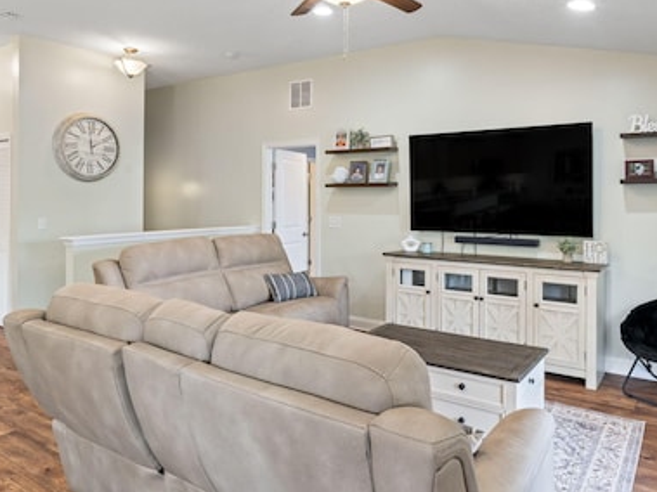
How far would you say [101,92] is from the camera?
5800 millimetres

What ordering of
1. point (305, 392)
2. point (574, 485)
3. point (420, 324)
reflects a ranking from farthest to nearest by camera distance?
point (420, 324)
point (574, 485)
point (305, 392)

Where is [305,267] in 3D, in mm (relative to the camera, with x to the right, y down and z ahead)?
(-294, 268, 7360)

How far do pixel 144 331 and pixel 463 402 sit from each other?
5.70 feet

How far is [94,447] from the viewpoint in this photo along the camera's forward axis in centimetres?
229

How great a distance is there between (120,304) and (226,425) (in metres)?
0.76

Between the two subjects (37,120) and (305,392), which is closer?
(305,392)

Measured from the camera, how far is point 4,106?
546 centimetres

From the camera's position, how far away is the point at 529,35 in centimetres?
428

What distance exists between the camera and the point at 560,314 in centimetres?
420

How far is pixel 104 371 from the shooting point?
1931mm

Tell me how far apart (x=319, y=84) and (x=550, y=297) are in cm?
334

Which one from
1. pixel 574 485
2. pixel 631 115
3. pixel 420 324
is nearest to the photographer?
pixel 574 485

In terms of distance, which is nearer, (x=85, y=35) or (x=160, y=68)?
(x=85, y=35)

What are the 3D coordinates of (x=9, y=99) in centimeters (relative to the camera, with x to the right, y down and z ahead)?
(-314, -146, 537)

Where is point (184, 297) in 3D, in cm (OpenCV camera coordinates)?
(-109, 37, 425)

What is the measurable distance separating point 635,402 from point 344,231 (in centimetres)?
316

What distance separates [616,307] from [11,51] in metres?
6.02

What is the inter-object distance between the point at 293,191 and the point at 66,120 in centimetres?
268

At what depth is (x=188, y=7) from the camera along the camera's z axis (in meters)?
4.17

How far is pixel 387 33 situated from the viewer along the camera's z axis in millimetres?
4975

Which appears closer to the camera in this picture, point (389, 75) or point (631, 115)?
point (631, 115)

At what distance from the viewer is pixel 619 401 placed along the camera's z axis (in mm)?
3879
